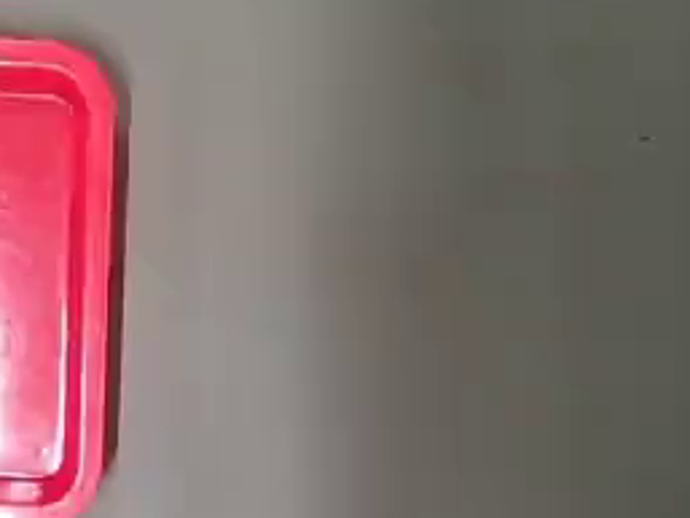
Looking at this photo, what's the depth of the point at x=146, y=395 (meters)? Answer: 0.588 m
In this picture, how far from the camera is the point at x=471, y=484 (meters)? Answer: 0.616 m
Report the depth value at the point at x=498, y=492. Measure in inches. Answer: 24.4 in
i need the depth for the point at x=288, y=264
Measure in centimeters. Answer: 59.7 cm
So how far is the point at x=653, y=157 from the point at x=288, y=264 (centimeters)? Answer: 21.5 cm
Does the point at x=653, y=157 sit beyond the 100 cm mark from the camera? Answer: nope
